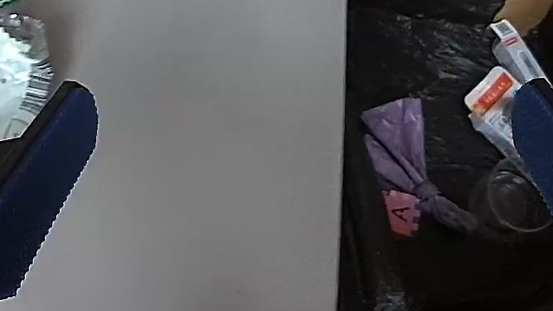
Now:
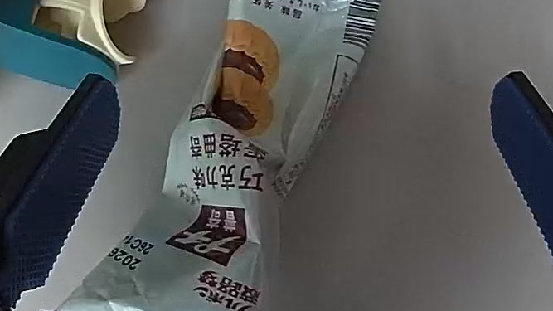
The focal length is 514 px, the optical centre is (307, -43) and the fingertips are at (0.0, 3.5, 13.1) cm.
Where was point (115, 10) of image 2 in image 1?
out of view
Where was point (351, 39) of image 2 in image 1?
[25, 106]
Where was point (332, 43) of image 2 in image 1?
[13, 108]
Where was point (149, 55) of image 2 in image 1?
out of view
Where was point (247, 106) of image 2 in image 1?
out of view
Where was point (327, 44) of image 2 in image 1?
[10, 109]
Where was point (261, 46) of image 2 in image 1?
out of view
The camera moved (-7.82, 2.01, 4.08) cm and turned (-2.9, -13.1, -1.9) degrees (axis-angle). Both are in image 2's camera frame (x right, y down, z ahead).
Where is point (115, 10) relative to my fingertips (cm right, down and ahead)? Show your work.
In image 1: out of view, so can't triangulate
Depth: about 14.9 cm
Right of the camera: about -5.9 cm
Down from the camera: about 1.6 cm
Offset = (right, down, depth) - fingertips = (-5.9, 1.6, 14.9) - (0.0, 3.5, 13.1) = (-5.9, -1.9, 1.8) cm
If I closed now, would that point be between the fingertips? no
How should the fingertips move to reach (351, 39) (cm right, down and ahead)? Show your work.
In image 1: (25, 106)
Lens distortion: too large to triangulate
Depth: about 14.9 cm
Right of the camera = (x - centre x) * depth / focal length = (351 - 307) * 14.9 / 514 = 1.3 cm
Down from the camera = (y - centre y) * depth / focal length = (39 - (-43)) * 14.9 / 514 = 2.4 cm
Offset = (right, down, depth) - fingertips = (1.3, 2.4, 14.9) - (0.0, 3.5, 13.1) = (1.3, -1.1, 1.8) cm
If I closed now, would that point be between the fingertips? no
